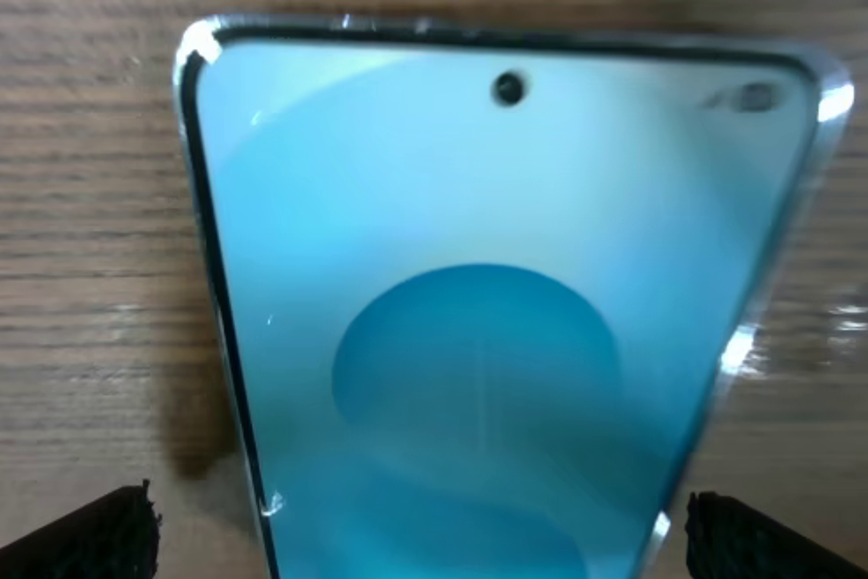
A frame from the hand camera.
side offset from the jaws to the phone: Right 0.3 inches
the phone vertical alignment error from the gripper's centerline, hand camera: Up 2.1 inches
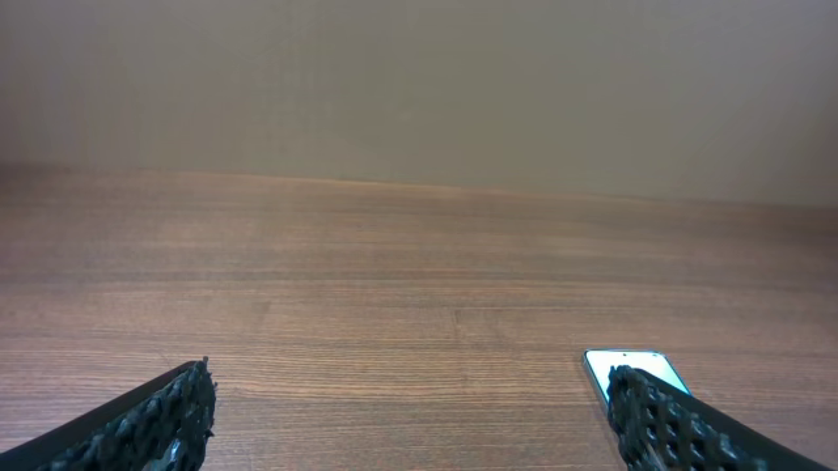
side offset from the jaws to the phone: Right 5.7 inches
